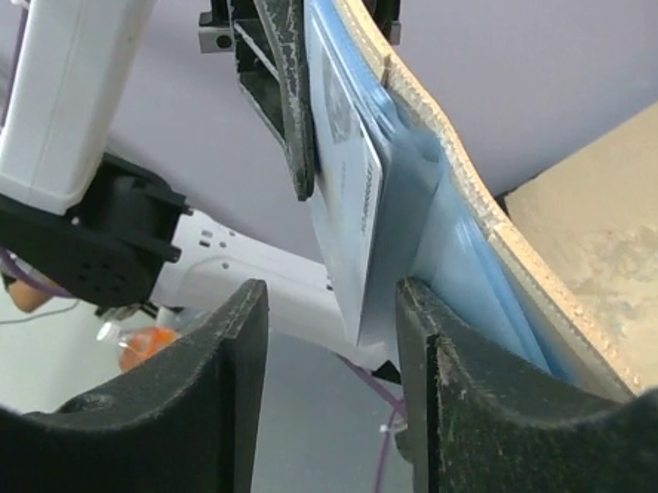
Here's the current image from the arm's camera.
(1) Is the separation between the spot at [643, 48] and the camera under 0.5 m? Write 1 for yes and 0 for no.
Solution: 0
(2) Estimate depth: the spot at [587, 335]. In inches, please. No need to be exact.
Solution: roughly 4 in
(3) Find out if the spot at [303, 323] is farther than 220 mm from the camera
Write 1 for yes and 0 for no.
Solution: 1
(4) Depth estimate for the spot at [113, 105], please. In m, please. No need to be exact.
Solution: roughly 0.34 m
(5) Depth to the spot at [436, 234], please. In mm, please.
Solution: roughly 121 mm
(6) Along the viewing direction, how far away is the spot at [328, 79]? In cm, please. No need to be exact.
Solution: roughly 14 cm
